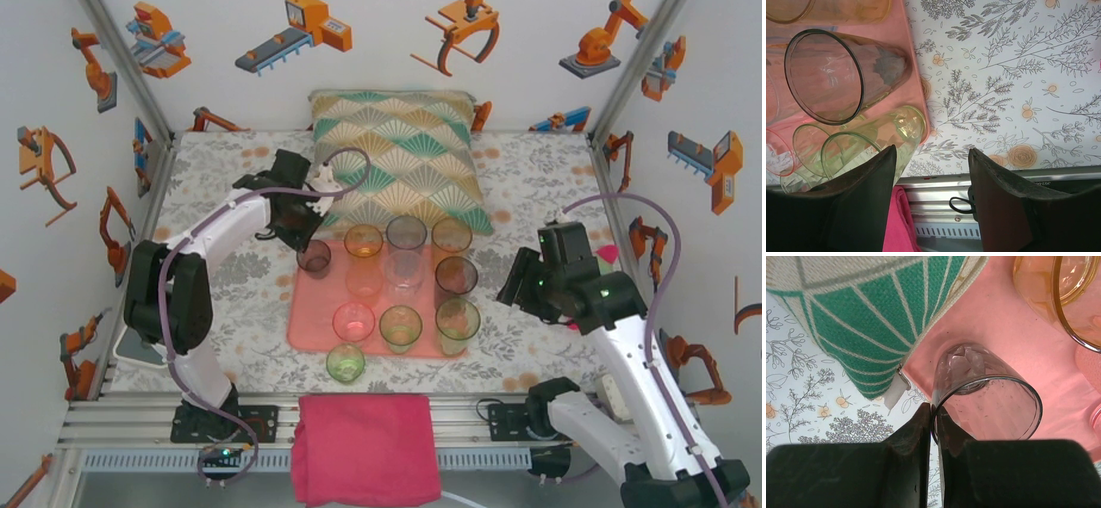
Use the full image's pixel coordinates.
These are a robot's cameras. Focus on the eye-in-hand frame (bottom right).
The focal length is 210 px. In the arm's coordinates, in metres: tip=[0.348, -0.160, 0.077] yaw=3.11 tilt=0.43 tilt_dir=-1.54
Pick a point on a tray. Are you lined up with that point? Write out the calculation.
Tray: pixel (1001, 324)
Going straight down, the gripper lands at: (935, 377)
Error right in the picture ≈ 0.058 m
Error up in the picture ≈ 0.049 m
Picture right, in the arm's axes = (cos(yaw), sin(yaw)) = (cos(3.11), sin(3.11)) = (-1.000, 0.032)
Picture up, in the arm's axes = (-sin(yaw), cos(yaw)) = (-0.032, -1.000)
Move = error right * picture right + error up * picture up = 0.058 * (-1.000, 0.032) + 0.049 * (-0.032, -1.000) = (-0.060, -0.047) m
Target = tip + move = (0.348, -0.160) + (-0.060, -0.047) = (0.288, -0.207) m
Length of the move = sqrt((-0.060)^2 + (-0.047)^2) = 0.076 m
Lined up (within 0.02 m)? 0.076 >= 0.02, so no
